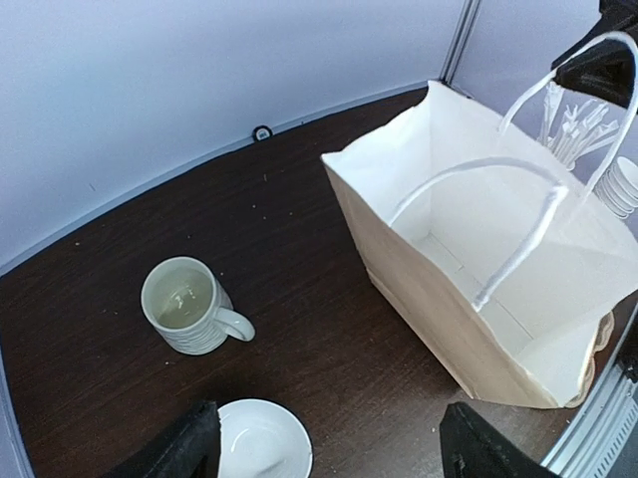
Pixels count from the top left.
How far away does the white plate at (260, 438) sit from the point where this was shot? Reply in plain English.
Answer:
The z-distance from the camera to the white plate at (260, 438) is 0.334m.
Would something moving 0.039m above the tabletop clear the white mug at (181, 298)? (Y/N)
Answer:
N
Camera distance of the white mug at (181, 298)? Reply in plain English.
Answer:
Seen from the camera, the white mug at (181, 298) lies at a depth of 0.398m.
